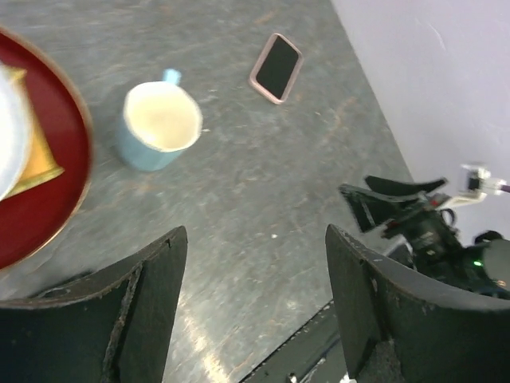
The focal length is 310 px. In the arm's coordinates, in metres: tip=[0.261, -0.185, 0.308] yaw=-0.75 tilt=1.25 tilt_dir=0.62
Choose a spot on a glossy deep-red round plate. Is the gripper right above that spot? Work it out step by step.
Glossy deep-red round plate: at (34, 215)
Where the gripper would land: (137, 271)
Error right in the image ≈ -0.117 m
Error up in the image ≈ 0.056 m
Image right, in the arm's axes = (cos(yaw), sin(yaw)) = (cos(-0.75), sin(-0.75)) = (0.732, -0.682)
Image up, in the arm's axes = (-sin(yaw), cos(yaw)) = (0.682, 0.732)
Move = error right · image right + error up · image up = -0.117 · (0.732, -0.682) + 0.056 · (0.682, 0.732) = (-0.047, 0.121) m
New position = tip + move = (0.261, -0.185) + (-0.047, 0.121) = (0.214, -0.064) m
Length of the move = √((-0.047)² + 0.121²) = 0.130 m
Lined up (within 0.02 m)? 0.130 ≥ 0.02, so no
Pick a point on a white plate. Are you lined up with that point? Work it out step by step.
White plate: at (14, 123)
Where the gripper would land: (137, 271)
Error right in the image ≈ -0.143 m
Error up in the image ≈ 0.130 m
Image right, in the arm's axes = (cos(yaw), sin(yaw)) = (cos(-0.75), sin(-0.75)) = (0.732, -0.682)
Image up, in the arm's axes = (-sin(yaw), cos(yaw)) = (0.682, 0.732)
Move = error right · image right + error up · image up = -0.143 · (0.732, -0.682) + 0.130 · (0.682, 0.732) = (-0.016, 0.193) m
New position = tip + move = (0.261, -0.185) + (-0.016, 0.193) = (0.245, 0.008) m
Length of the move = √((-0.016)² + 0.193²) = 0.194 m
Lined up (within 0.02 m)? 0.194 ≥ 0.02, so no
